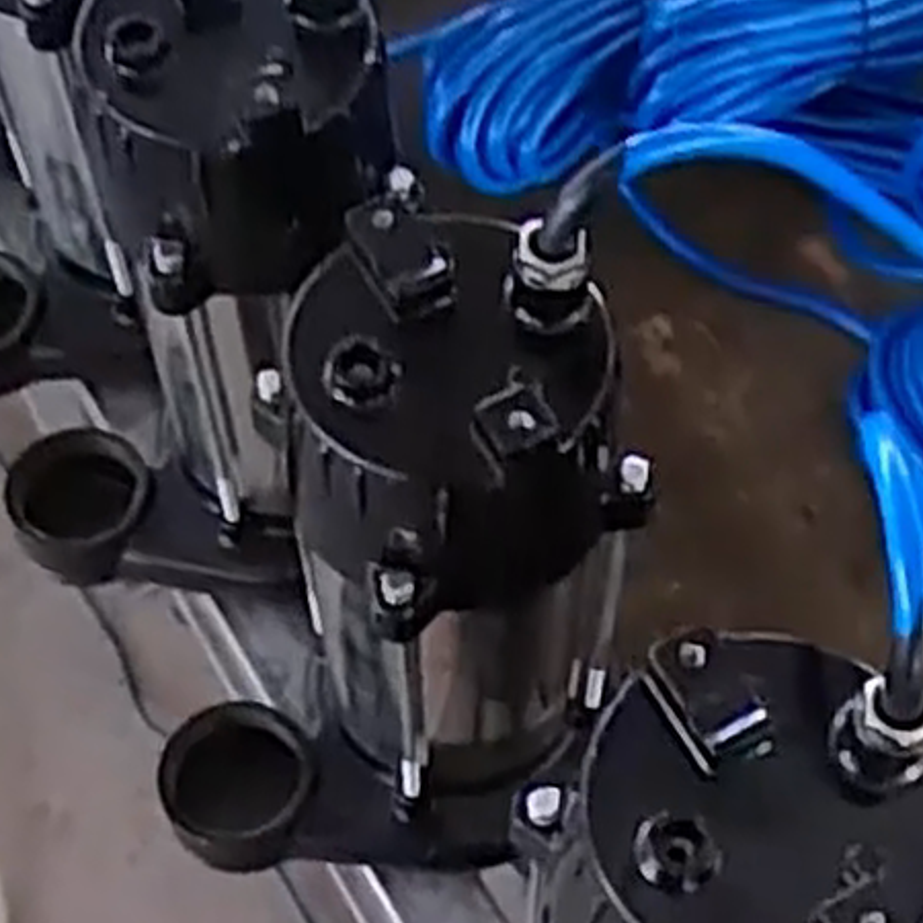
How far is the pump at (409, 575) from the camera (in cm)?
48.7
